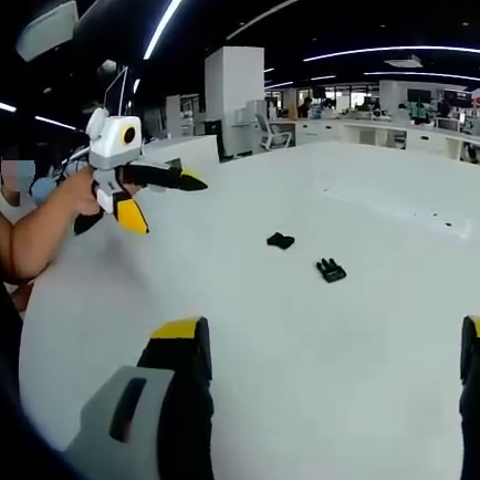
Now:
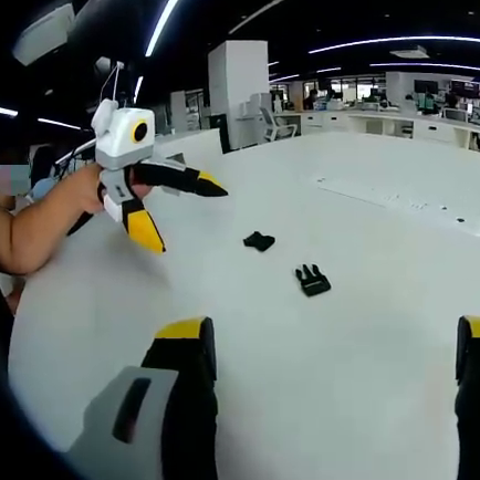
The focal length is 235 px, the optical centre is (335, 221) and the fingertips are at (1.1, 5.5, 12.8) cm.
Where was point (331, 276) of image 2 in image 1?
[345, 267]
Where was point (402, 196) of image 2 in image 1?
[399, 205]
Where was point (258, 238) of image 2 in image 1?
[279, 238]
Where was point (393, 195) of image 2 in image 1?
[391, 204]
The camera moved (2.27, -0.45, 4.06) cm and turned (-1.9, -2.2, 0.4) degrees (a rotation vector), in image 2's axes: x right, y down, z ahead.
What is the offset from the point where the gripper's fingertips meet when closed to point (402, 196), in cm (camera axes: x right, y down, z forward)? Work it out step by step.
In image 1: (399, 205)
Lens distortion: small
With the camera's turn undone = (399, 205) rotated by (1.9, 2.2, -0.4) degrees = (409, 196)
Parallax in x = 409 − 402 = 7 px, too small to triangulate
Estimated depth ≈ 32.3 cm
Right of the camera ≈ 9.4 cm
Down from the camera ≈ -3.6 cm
From the fingertips = (right, down, depth) − fingertips = (9.4, -3.6, 32.3) − (1.1, 5.5, 12.8) = (8.3, -9.1, 19.5) cm
Between the fingers? no
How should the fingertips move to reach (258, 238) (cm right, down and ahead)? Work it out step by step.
In image 1: (279, 238)
Lens distortion: small
With the camera's turn undone = (279, 238) rotated by (1.9, 2.2, -0.4) degrees = (289, 230)
Parallax in x = 289 − 258 = 31 px
Pixels from centre = 289 − 335 = -46 px
Depth = (focal length × move right − pixels from centre × move ahead) / parallax = (235 × 2.27 − (-46) × 4.06) / 31 = (533.45 − (-186.76)) / 31 = 720.21 / 31 = 23.2 cm
Right of the camera ≈ -8.0 cm
Down from the camera ≈ 1.7 cm
From the fingertips = (right, down, depth) − fingertips = (-8.0, 1.7, 23.2) − (1.1, 5.5, 12.8) = (-9.1, -3.8, 10.4) cm
Between the fingers? no
